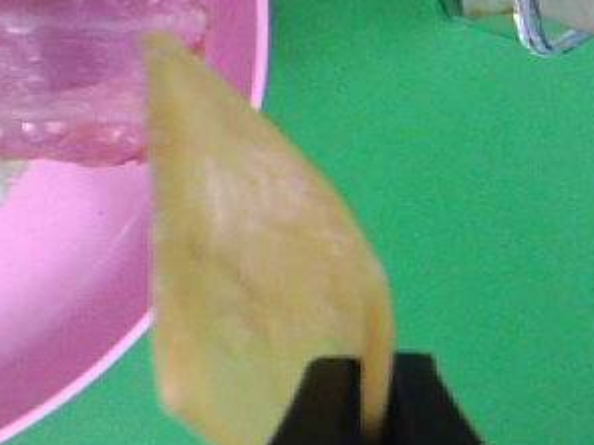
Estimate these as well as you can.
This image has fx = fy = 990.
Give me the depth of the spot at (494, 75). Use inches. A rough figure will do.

14 inches

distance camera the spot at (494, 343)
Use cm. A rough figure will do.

37 centimeters

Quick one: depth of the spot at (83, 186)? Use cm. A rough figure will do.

27 centimeters

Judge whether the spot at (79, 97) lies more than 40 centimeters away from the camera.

no

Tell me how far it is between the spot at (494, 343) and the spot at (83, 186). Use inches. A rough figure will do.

7 inches

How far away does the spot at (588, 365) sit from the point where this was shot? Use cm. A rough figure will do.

40 centimeters

